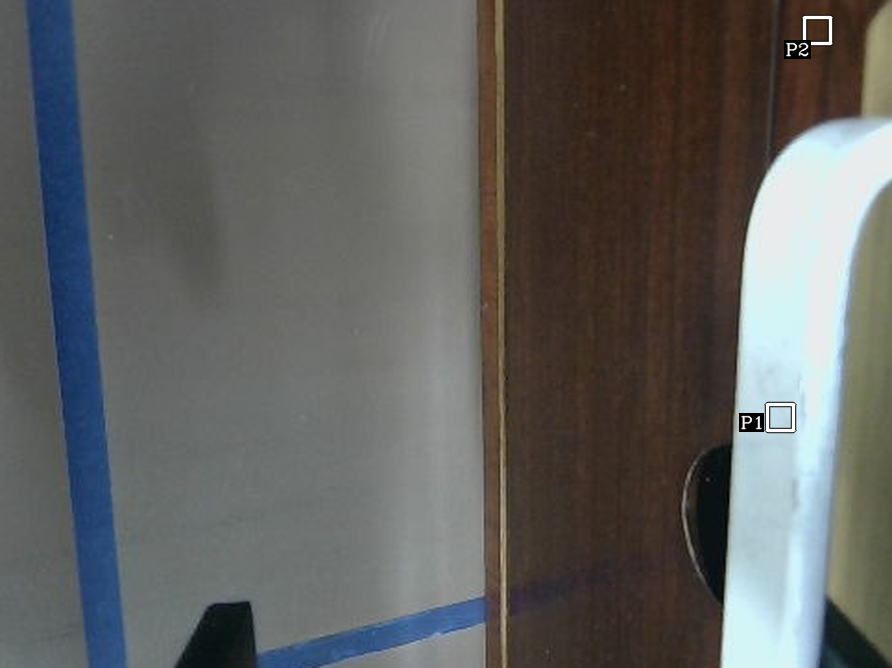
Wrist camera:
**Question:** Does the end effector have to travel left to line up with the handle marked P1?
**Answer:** No.

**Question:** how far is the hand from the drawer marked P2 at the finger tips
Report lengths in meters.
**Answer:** 0.120 m.

